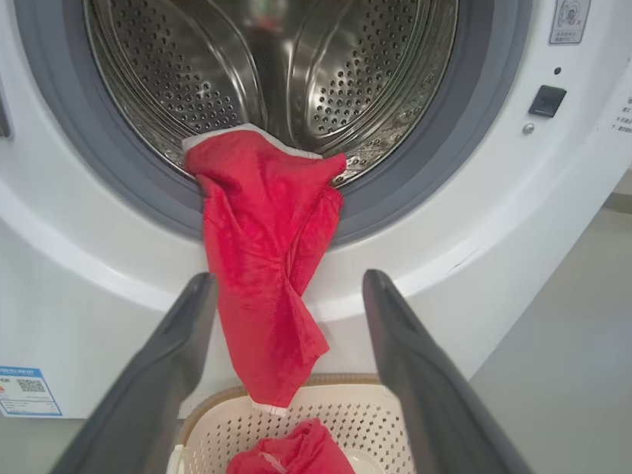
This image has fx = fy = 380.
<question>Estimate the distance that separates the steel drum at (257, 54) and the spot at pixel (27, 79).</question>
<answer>0.394 meters</answer>
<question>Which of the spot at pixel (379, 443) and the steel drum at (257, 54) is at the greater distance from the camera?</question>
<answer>the steel drum at (257, 54)</answer>
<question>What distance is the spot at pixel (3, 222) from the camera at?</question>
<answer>0.256 meters</answer>
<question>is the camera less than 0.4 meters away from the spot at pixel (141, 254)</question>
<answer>yes</answer>
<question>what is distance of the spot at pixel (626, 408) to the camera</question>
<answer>0.635 meters</answer>
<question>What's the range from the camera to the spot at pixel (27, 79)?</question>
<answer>0.213 meters</answer>
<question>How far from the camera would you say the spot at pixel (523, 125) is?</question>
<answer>0.287 meters</answer>
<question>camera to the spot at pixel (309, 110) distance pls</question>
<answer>0.597 meters</answer>
